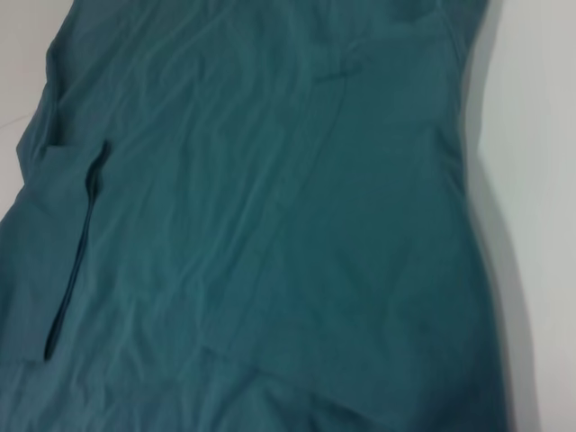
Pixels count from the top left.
- What distance separates point (18, 401) from the camera? Use m. Answer in JSON.
- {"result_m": 0.381}
- distance camera point (458, 76)
Use m. Answer in JSON.
- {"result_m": 0.275}
- Would you say point (546, 18) or point (210, 195) is farther from the camera? Answer in JSON.
- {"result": "point (210, 195)"}
- What's the range from the camera to point (448, 271)? Use m. Answer in JSON.
- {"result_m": 0.239}
- Compare the depth of point (211, 76) and point (324, 32); which is closer to the camera? Answer in JSON.
- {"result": "point (324, 32)"}
- Based on this photo, what's the distance between point (18, 401) and point (448, 271)? Use m. Answer in JSON.
- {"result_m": 0.313}
